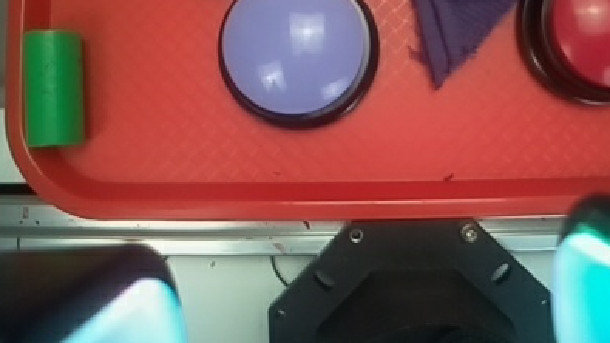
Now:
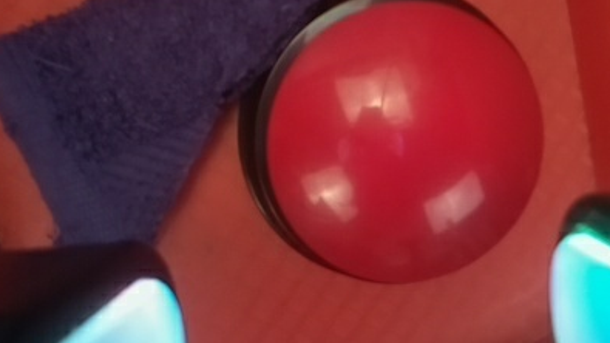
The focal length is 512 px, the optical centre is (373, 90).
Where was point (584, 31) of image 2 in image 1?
out of view
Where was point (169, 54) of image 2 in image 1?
out of view
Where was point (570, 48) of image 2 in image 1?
out of view
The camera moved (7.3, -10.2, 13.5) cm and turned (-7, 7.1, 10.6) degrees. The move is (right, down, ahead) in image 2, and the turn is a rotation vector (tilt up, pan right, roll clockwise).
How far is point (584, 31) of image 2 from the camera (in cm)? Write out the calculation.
Same point in image 1: out of view, so can't triangulate
Depth ≈ 16.4 cm
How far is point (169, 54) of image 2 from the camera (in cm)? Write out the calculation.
Same point in image 1: out of view, so can't triangulate
Depth ≈ 13.3 cm
